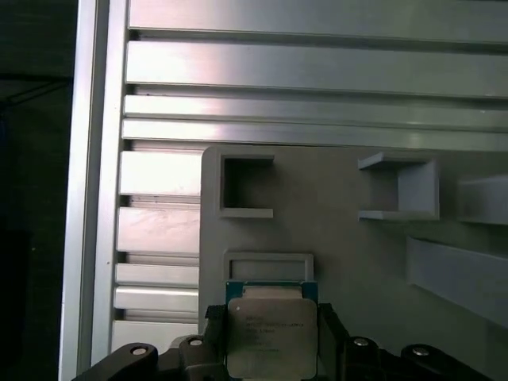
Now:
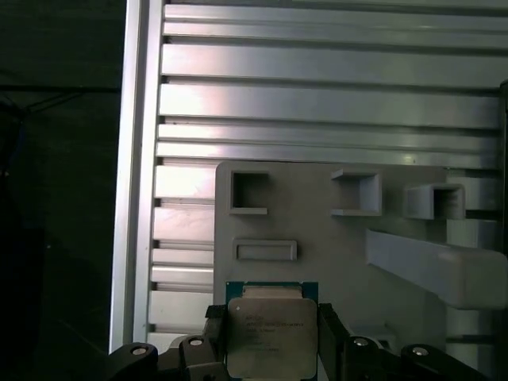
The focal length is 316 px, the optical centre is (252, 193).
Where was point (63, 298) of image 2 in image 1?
[48, 303]
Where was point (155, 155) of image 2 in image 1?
[122, 137]
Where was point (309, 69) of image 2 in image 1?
[329, 21]
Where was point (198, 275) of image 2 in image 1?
[178, 298]
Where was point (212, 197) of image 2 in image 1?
[197, 193]
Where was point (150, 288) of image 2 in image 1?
[113, 317]
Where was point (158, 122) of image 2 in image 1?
[125, 93]
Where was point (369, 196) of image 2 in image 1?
[416, 192]
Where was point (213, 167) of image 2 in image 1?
[199, 152]
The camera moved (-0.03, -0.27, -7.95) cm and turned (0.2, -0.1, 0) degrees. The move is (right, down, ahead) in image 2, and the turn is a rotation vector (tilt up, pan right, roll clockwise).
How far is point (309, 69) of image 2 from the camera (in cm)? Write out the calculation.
Match in image 1: (329, 21)
Lens distortion: small
Corrected for the turn = (329, 21) rotated by (-0.2, 0.1, 0) degrees = (329, 22)
Parallax in y = 22 - 69 = -47 px
Pixels from centre = 22 - 193 = -171 px
Depth = (focal length * move down - pixels from centre * move ahead) / parallax = (316 * (-0.27) - (-171) * (-7.95)) / (-47) = (-85.32 - 1359.45) / (-47) = -1444.77 / (-47) = 30.7 cm
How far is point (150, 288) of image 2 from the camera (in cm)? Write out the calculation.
Match in image 1: (113, 317)
Lens distortion: small
Corrected for the turn = (113, 317) rotated by (-0.2, 0.1, 0) degrees = (113, 318)
Parallax in x = 113 - 150 = -37 px
Pixels from centre = 113 - 252 = -139 px
Depth = (focal length * move right - pixels from centre * move ahead) / parallax = (316 * (-0.03) - (-139) * (-7.95)) / (-37) = (-9.48 - 1105.05) / (-37) = -1114.53 / (-37) = 30.1 cm
